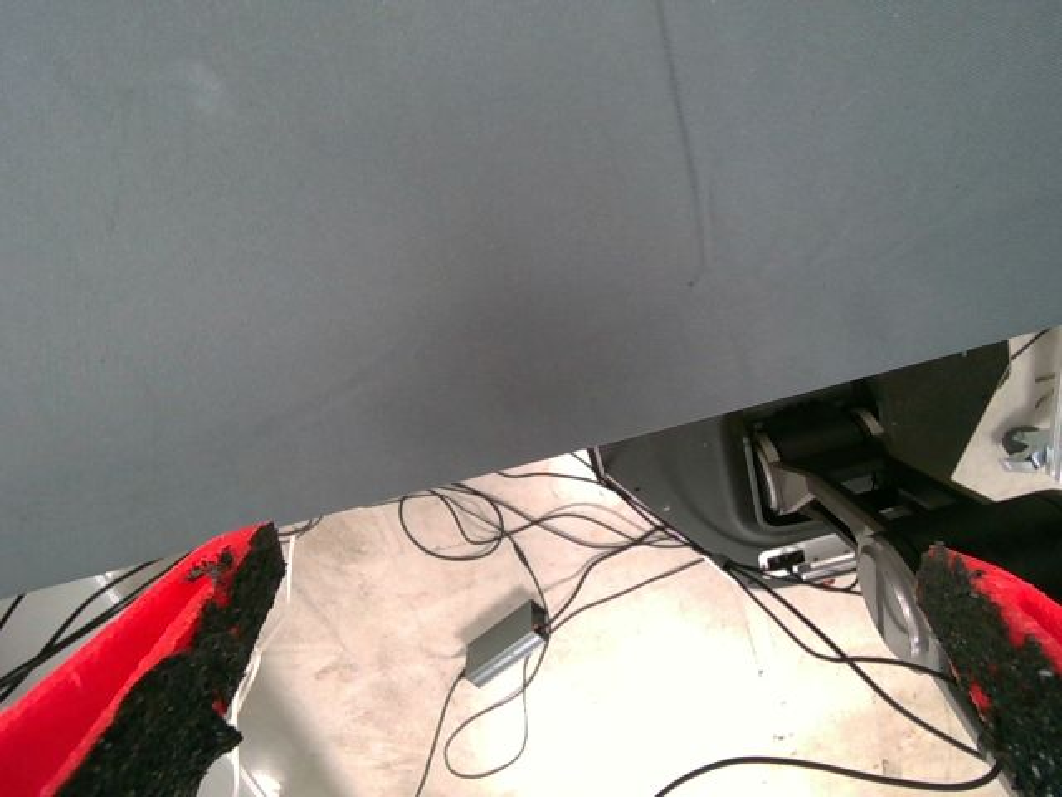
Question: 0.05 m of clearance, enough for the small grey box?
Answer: No.

